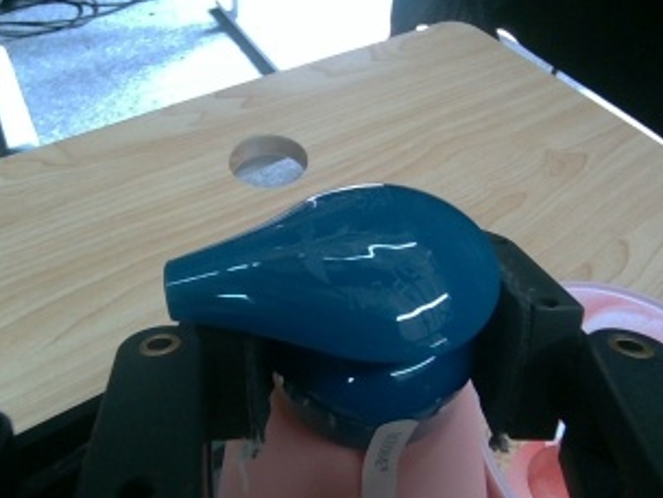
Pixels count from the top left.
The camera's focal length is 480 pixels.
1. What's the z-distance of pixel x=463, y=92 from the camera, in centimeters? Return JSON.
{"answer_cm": 36.1}
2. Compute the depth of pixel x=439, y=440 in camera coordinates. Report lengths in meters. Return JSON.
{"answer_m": 0.084}
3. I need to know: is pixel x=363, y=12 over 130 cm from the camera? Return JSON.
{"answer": true}
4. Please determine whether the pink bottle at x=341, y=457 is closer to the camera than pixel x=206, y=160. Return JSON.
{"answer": true}
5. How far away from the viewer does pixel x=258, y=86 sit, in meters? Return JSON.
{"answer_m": 0.352}
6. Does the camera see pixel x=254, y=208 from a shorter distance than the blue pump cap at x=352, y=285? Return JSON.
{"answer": false}
